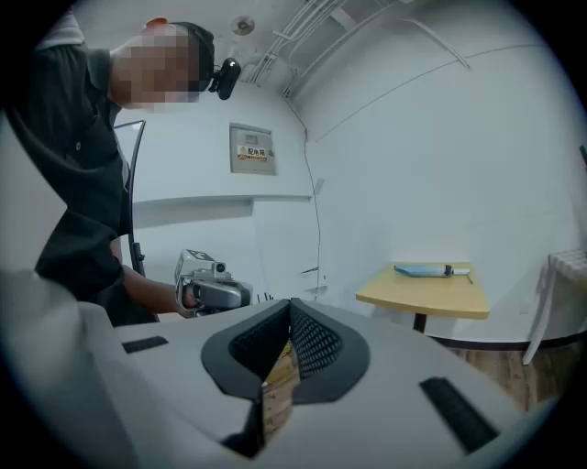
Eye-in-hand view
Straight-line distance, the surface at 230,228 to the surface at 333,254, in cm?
I'd say 107.7 cm.
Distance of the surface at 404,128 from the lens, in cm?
The camera is 71.2 cm from the surface at 404,128.
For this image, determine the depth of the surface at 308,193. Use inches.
57.5 in from the camera.
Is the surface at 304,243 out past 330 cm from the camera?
no
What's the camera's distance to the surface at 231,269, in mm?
It's roughly 1115 mm from the lens.
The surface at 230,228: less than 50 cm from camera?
no
